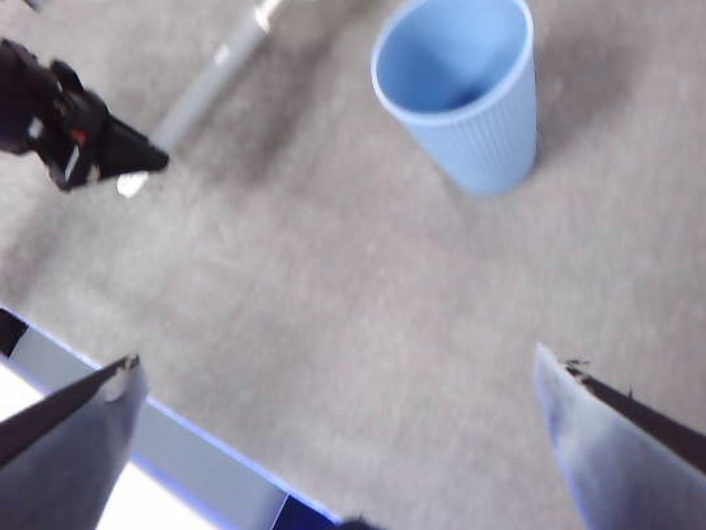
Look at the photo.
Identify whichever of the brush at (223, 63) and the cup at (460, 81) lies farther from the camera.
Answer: brush
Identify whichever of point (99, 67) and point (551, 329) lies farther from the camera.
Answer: point (99, 67)
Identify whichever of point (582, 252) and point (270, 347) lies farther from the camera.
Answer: point (270, 347)
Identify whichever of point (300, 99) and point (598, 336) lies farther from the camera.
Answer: point (300, 99)
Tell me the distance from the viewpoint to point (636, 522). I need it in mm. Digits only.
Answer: 98
